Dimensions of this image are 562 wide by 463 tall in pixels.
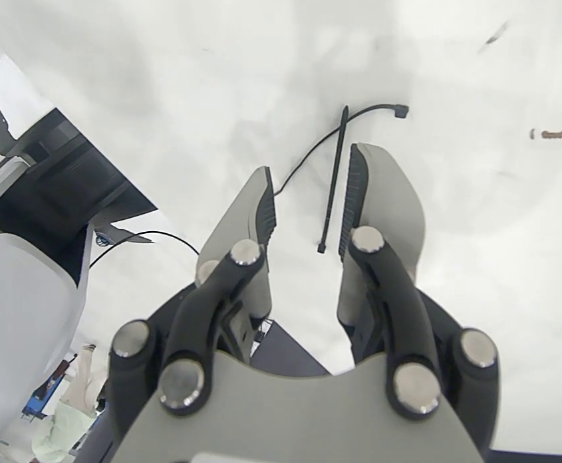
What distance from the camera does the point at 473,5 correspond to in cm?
7.9

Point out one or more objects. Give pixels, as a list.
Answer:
- loose zip tie (332, 186)
- thinner black strand (403, 111)

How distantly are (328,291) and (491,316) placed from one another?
10.3 cm

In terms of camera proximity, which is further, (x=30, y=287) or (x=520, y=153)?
(x=30, y=287)

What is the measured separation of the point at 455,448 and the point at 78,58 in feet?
0.600

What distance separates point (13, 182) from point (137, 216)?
0.302m

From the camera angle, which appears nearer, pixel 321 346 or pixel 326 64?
pixel 326 64

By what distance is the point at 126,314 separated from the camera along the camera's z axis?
2.933 m

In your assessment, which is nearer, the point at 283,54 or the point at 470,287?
the point at 283,54

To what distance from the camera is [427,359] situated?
0.067 m

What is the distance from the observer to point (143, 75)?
13.1 centimetres

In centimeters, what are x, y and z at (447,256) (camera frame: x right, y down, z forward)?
(9.2, 1.4, 17.1)

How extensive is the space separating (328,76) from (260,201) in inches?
2.09

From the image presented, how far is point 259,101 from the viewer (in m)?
0.126

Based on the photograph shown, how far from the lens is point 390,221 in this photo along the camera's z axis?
0.314ft

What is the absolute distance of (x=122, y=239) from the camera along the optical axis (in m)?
1.024

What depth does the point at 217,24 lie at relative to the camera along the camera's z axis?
0.105 meters

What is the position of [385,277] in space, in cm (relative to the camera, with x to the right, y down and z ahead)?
(2.7, 1.1, 8.0)
